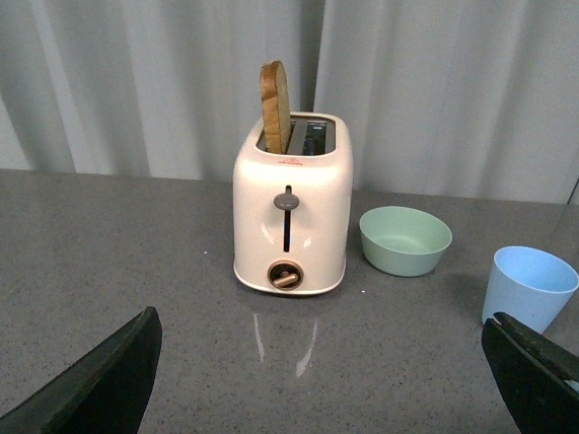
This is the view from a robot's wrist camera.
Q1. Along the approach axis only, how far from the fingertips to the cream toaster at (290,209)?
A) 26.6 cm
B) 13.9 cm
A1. A

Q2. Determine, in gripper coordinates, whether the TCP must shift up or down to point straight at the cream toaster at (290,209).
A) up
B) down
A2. B

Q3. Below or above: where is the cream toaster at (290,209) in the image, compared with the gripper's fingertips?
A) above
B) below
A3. A

